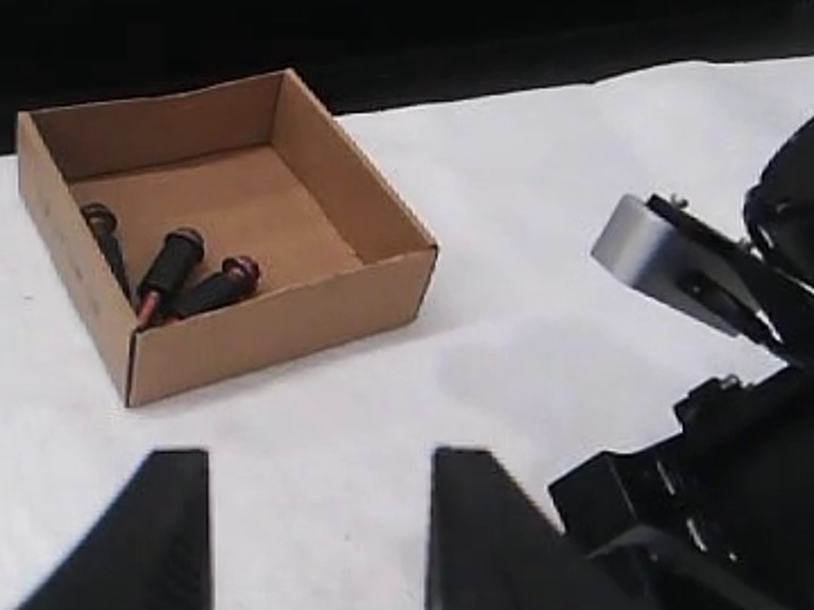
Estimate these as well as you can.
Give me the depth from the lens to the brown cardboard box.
approx. 47.8 centimeters
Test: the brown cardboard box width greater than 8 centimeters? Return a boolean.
true
